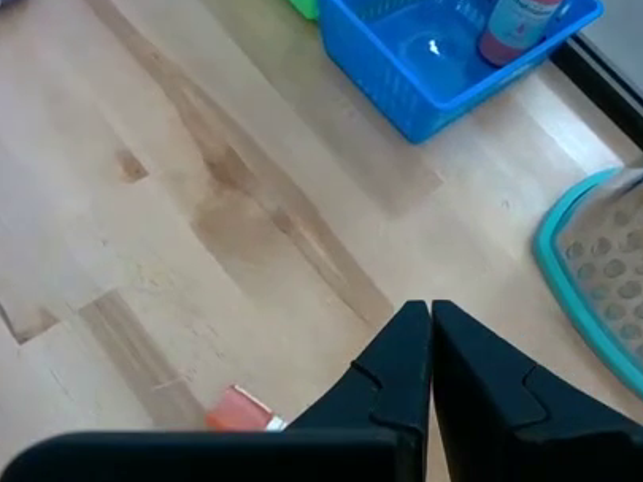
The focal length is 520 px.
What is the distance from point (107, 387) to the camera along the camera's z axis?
0.777ft

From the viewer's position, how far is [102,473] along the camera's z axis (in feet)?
0.122

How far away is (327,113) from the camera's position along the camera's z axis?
311 mm

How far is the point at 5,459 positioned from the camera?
0.222 m

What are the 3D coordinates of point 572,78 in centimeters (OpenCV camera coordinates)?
(17.7, -11.6, 34.5)

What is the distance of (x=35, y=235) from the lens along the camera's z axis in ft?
0.858

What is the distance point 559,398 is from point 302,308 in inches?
7.98

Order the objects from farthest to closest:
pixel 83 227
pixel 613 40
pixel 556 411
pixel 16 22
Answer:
pixel 613 40 > pixel 16 22 > pixel 83 227 > pixel 556 411

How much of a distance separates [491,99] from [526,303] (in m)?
0.141

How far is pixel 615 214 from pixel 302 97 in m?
0.187

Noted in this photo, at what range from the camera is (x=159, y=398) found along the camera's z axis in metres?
0.237

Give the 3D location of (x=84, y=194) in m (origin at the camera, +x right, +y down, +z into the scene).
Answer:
(-0.116, -0.023, 0.273)

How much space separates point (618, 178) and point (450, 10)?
0.567 feet

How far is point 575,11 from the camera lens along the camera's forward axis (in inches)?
12.07

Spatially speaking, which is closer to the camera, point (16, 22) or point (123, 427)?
point (123, 427)

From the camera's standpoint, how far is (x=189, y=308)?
255 millimetres

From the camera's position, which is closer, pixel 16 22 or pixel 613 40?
pixel 16 22
